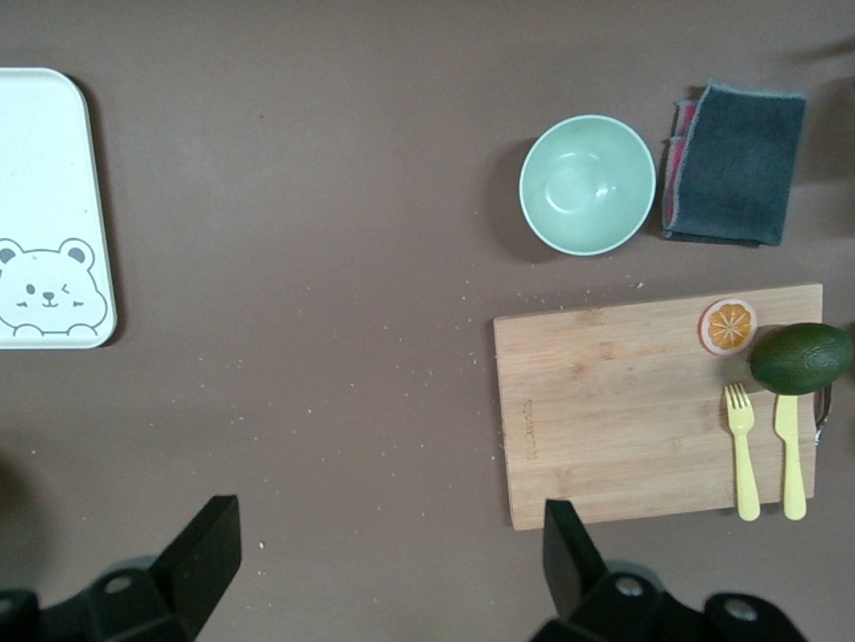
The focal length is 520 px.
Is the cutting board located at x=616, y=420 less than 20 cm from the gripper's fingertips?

nope

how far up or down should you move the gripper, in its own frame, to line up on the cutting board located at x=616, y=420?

8.4 cm down

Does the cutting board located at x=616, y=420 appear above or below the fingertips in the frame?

above

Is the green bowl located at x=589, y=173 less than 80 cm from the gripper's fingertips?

yep

